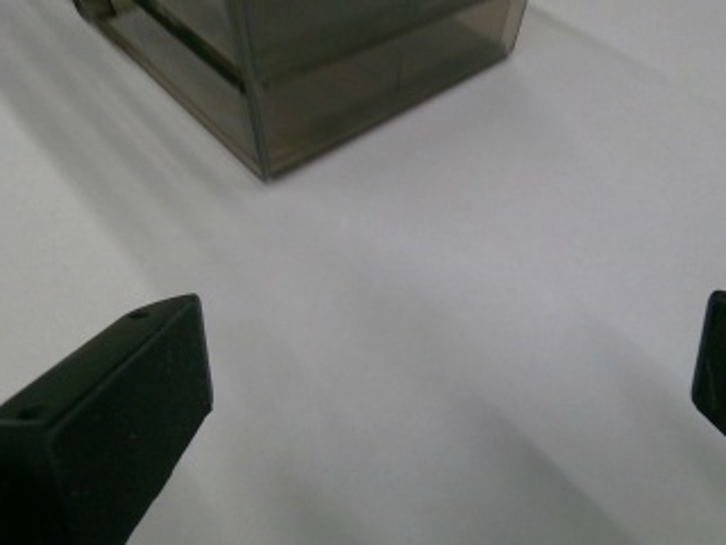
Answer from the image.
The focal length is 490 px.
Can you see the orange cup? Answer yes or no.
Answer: No
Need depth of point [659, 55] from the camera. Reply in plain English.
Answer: It's 232 millimetres away.
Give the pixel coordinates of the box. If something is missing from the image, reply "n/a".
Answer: [311, 78]
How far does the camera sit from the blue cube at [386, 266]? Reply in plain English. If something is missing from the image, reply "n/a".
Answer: n/a
